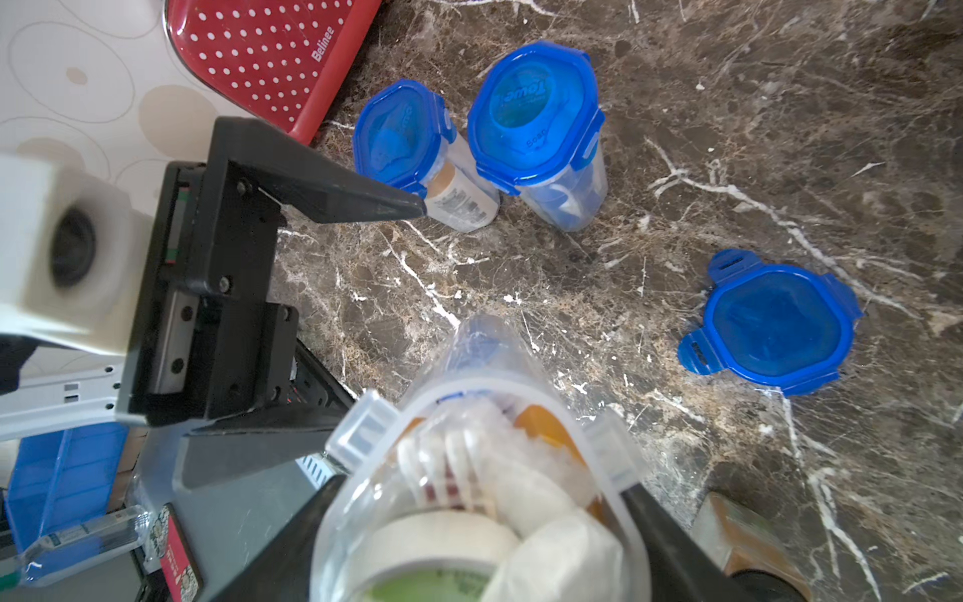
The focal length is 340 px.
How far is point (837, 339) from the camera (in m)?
0.23
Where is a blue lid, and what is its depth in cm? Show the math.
Pixel: (536, 118)
Edge pixels: (468, 138), (598, 93)
Size in the image = √((598 − 468)² + (138 − 93)²) = 138 px
Real size ≈ 8.5 cm
Depth = focal length × real size ÷ size in the image = 340 × 8.5 ÷ 138 = 20.9 cm
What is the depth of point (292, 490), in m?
0.48
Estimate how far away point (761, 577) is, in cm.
18.5
